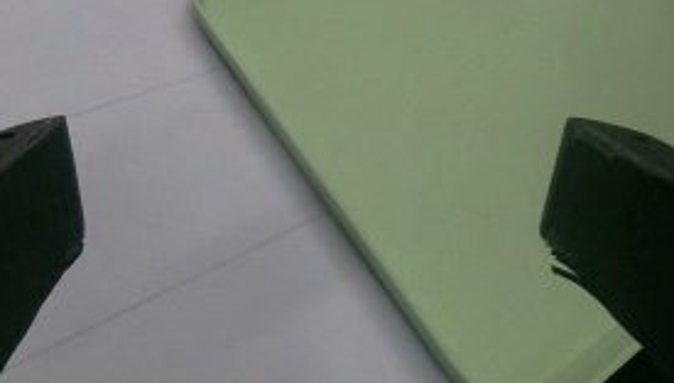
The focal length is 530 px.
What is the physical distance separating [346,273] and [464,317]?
5.0 cm

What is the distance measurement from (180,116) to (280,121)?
0.045 m

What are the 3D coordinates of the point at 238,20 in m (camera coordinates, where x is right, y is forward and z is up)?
(-0.050, 0.265, 0.086)

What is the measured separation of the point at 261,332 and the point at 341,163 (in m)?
0.084

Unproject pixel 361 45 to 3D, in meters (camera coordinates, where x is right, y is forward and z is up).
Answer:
(0.012, 0.278, 0.075)

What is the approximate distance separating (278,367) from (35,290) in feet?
0.410

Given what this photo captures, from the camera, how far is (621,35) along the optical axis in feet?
1.126

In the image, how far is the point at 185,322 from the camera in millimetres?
185

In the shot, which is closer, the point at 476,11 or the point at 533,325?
the point at 533,325

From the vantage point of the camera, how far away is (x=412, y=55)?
28.4cm

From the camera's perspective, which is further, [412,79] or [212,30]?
[412,79]

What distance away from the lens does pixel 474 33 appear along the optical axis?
30.7 centimetres

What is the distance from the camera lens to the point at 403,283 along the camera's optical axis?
0.219 m

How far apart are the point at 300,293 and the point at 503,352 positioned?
3.28 inches

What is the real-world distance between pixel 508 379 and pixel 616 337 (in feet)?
0.174

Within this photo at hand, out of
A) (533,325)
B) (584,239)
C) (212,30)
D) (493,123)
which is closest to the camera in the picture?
(584,239)

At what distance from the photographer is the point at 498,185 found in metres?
0.255

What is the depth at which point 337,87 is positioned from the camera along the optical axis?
0.260 metres

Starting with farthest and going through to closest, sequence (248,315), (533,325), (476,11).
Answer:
(476,11)
(533,325)
(248,315)

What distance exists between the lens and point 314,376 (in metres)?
0.190

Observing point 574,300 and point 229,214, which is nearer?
point 229,214

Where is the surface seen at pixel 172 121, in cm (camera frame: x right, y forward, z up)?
(-7.2, 22.6, 3.1)

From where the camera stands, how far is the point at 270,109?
0.233 metres
